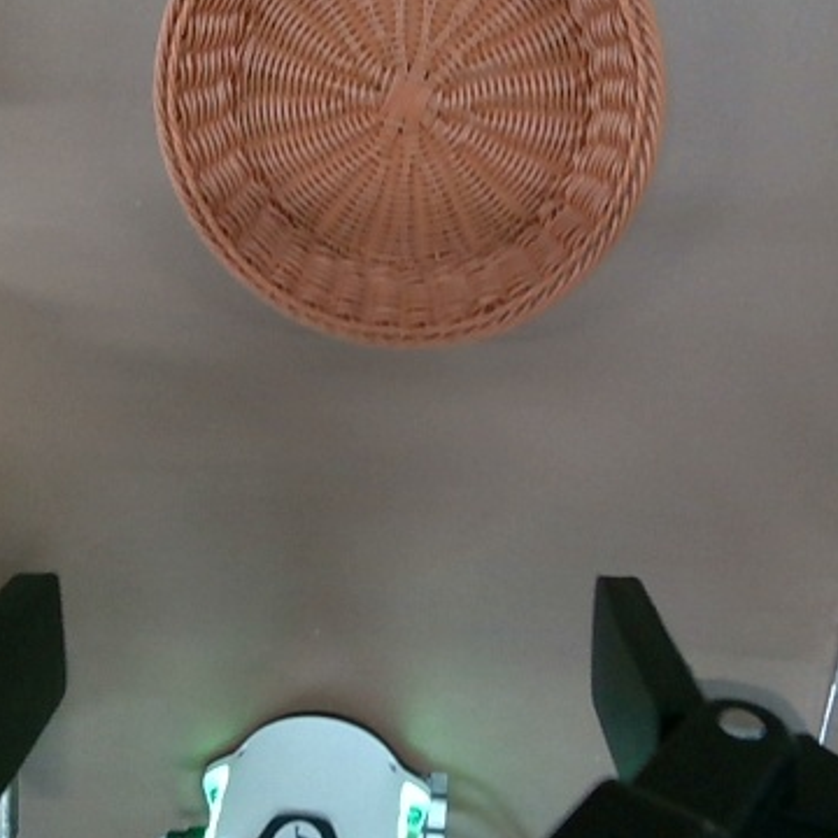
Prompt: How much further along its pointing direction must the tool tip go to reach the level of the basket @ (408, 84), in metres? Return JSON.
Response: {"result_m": 0.415}

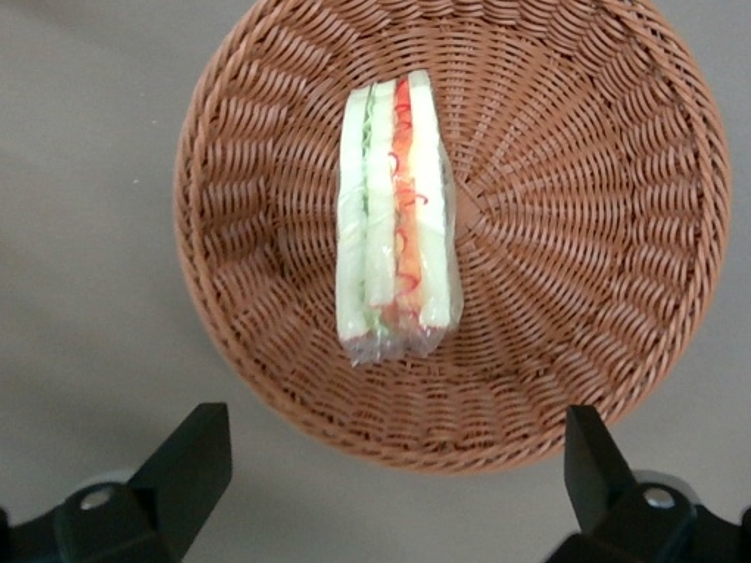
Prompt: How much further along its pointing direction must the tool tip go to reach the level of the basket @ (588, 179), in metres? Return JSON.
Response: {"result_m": 0.182}

